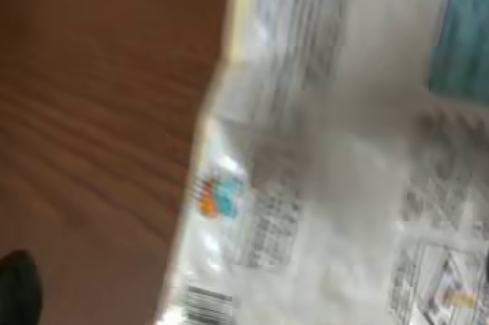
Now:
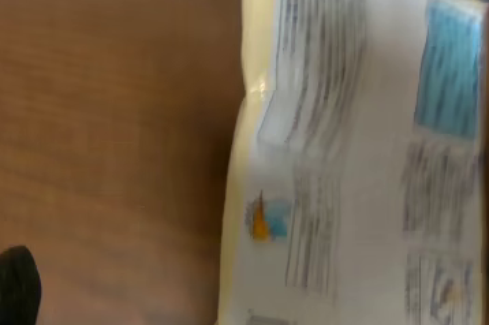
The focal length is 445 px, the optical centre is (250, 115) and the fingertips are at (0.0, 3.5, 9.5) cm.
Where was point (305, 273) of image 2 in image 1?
[256, 254]
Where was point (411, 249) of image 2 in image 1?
[409, 239]
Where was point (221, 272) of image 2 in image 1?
[174, 242]
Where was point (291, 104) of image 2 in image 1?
[257, 78]
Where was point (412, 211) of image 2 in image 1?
[415, 195]
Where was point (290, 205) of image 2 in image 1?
[243, 185]
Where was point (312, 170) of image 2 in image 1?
[276, 149]
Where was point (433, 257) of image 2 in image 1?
[441, 251]
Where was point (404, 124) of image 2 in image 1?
[413, 93]
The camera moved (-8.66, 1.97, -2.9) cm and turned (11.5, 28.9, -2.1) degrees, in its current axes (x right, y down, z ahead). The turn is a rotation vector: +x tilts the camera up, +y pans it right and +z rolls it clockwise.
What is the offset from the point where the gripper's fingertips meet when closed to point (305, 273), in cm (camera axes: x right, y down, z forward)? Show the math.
Match in image 1: (256, 254)
Lens distortion: small
Corrected for the turn = (256, 254) rotated by (-11.5, -28.9, 2.1) degrees = (-10, 387)
Disparity in x = -10 - 305 = -315 px
Pixels from centre = -10 - 250 = -260 px
Depth = (focal length * move right - pixels from centre * move ahead) / disparity = (445 * (-8.66) - (-260) * (-2.9)) / (-315) = (-3853.7 - 754) / (-315) = -4607.7 / (-315) = 14.6 cm
Right of the camera = (x - centre x) * depth / focal length = (305 - 250) * 14.6 / 445 = 1.8 cm
Down from the camera = (y - centre y) * depth / focal length = (273 - 115) * 14.6 / 445 = 5.2 cm
From the fingertips = (right, down, depth) - fingertips = (1.8, 5.2, 14.6) - (0.0, 3.5, 9.5) = (1.8, 1.7, 5.1) cm
If I closed now, would that point be between the fingertips? no
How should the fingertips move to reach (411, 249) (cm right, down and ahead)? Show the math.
Match in image 1: (409, 239)
Lens distortion: small
Corrected for the turn = (409, 239) rotated by (-11.5, -28.9, 2.1) degrees = (174, 337)
Disparity in x = 174 - 411 = -237 px
Pixels from centre = 174 - 250 = -76 px
Depth = (focal length * move right - pixels from centre * move ahead) / disparity = (445 * (-8.66) - (-76) * (-2.9)) / (-237) = (-3853.7 - 220.4) / (-237) = -4074.1 / (-237) = 17.2 cm
Right of the camera = (x - centre x) * depth / focal length = (411 - 250) * 17.2 / 445 = 6.2 cm
Down from the camera = (y - centre y) * depth / focal length = (249 - 115) * 17.2 / 445 = 5.2 cm
From the fingertips = (right, down, depth) - fingertips = (6.2, 5.2, 17.2) - (0.0, 3.5, 9.5) = (6.2, 1.7, 7.7) cm
If I closed now, would that point be between the fingertips? no
